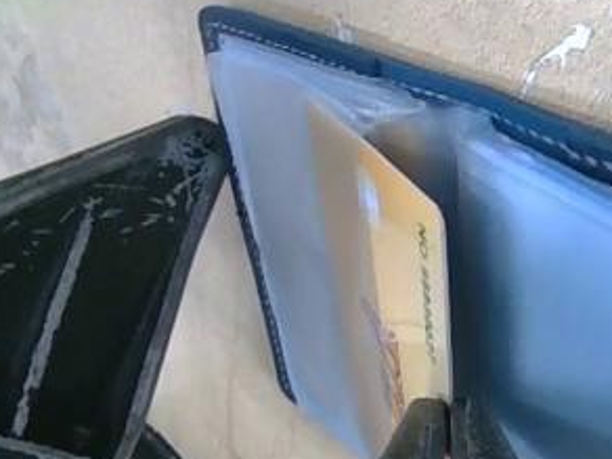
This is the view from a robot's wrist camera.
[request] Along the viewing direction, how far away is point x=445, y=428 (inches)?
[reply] That's 5.0 in.
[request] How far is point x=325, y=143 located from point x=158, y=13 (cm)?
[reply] Around 8.1 cm, point to point.
